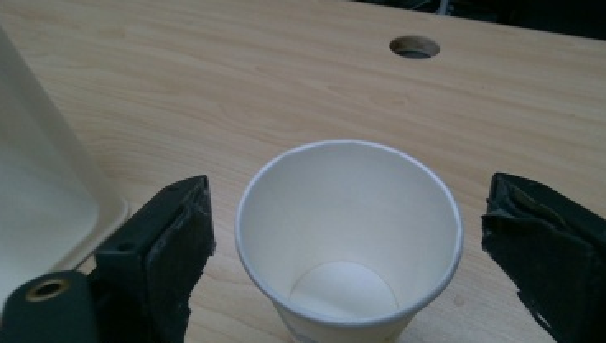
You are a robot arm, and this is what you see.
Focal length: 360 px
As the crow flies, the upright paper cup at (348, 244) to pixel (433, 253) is 58 mm.
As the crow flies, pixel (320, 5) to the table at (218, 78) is 181 mm.
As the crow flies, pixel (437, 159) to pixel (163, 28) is 334 mm.
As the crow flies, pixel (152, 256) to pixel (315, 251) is 118 mm.
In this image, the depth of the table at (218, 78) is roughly 328 mm.
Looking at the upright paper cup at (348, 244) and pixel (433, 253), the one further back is the upright paper cup at (348, 244).
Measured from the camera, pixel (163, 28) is 406 mm away.
